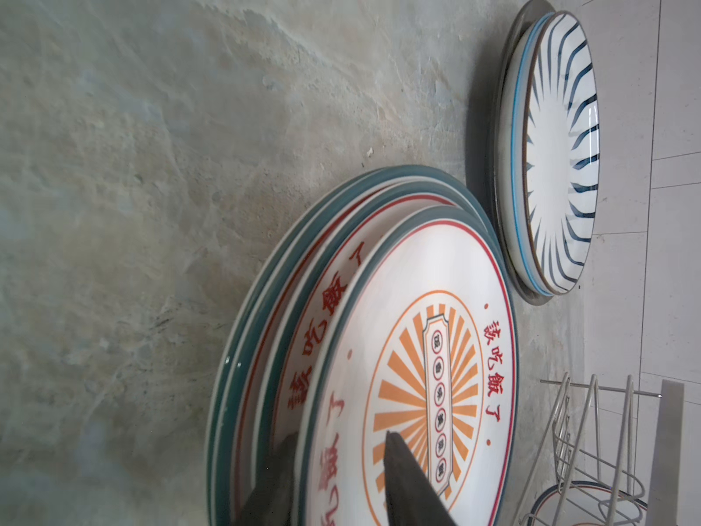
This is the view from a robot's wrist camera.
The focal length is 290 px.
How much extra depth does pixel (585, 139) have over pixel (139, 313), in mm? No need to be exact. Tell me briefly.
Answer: The additional distance from the camera to pixel (585, 139), beyond pixel (139, 313), is 209 millimetres.
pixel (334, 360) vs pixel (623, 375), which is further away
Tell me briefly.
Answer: Of the pair pixel (334, 360) and pixel (623, 375), the one farther out is pixel (623, 375).
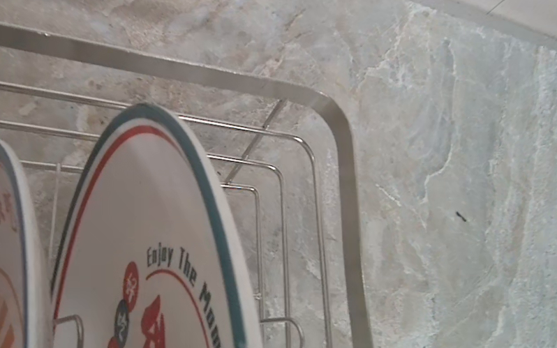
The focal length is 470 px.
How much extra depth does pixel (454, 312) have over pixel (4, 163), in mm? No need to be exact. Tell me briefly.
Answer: The additional distance from the camera to pixel (454, 312), beyond pixel (4, 163), is 227 millimetres.
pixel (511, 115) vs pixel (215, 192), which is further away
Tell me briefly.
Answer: Of the pair pixel (511, 115) and pixel (215, 192), the one farther out is pixel (511, 115).
